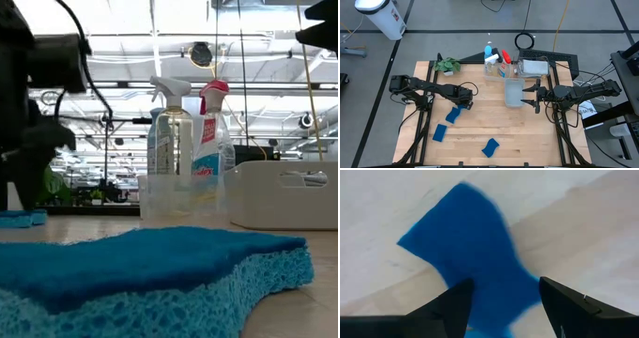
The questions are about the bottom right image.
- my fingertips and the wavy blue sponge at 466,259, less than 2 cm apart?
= no
